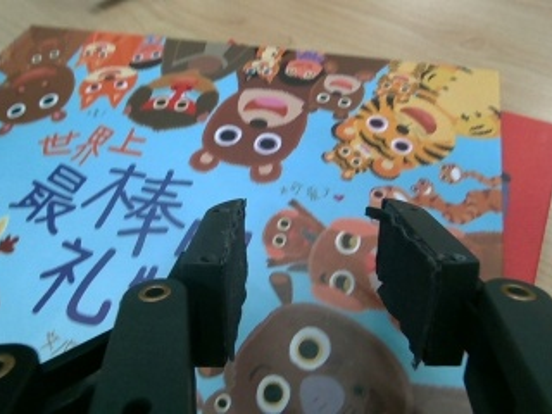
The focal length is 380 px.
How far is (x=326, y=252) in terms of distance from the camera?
12.5 centimetres

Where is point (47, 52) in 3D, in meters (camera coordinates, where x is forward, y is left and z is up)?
(0.213, 0.130, 0.088)

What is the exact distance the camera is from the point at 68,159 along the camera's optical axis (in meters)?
0.163

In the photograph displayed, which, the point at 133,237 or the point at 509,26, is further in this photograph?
the point at 509,26

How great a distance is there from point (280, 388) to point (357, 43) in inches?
7.75

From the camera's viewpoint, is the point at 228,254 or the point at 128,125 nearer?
the point at 228,254

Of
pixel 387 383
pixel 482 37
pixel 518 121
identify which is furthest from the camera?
pixel 482 37

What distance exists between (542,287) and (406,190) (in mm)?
60

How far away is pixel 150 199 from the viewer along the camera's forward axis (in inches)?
5.75

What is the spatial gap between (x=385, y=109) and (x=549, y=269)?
88mm

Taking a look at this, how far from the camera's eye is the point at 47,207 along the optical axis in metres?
0.149

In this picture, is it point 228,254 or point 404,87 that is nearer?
point 228,254

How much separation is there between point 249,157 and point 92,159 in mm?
69

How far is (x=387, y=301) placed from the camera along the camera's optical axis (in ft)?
0.304

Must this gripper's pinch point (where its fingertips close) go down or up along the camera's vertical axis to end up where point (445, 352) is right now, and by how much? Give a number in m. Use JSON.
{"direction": "down", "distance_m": 0.022}

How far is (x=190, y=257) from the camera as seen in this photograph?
0.227 feet

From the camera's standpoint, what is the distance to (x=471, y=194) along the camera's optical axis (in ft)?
0.434

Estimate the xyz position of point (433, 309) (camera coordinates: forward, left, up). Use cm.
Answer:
(6.9, -2.9, -1.9)

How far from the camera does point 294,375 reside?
10.5cm

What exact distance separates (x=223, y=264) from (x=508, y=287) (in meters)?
0.051

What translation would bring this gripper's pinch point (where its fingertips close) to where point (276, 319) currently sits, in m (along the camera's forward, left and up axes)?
(0.002, 0.010, -0.028)

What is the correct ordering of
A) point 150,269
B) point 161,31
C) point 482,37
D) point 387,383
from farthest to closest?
point 161,31 → point 482,37 → point 150,269 → point 387,383

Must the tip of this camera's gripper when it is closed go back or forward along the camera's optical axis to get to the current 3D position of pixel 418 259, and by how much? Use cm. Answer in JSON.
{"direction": "back", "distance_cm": 3.9}

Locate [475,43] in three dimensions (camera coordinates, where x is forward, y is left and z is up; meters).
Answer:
(0.213, -0.115, 0.094)

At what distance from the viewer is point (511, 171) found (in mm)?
149

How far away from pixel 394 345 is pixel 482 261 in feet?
0.130

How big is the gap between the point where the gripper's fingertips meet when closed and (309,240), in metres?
0.018
